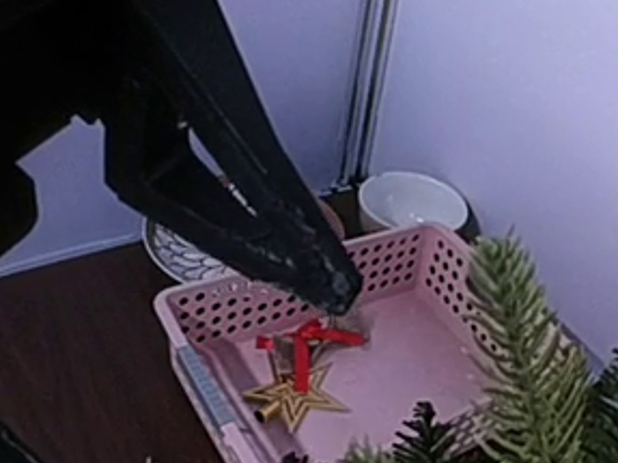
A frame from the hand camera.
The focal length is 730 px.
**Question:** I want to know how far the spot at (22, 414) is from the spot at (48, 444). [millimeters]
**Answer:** roughly 41 mm

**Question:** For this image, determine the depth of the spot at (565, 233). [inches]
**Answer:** Roughly 26.1 in.

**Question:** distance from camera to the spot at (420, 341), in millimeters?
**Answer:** I'd say 684 mm.

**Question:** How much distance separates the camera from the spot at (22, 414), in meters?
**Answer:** It's about 0.565 m away.

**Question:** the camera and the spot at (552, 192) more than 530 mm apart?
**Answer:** Yes.

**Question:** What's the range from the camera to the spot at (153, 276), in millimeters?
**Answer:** Around 722 mm.

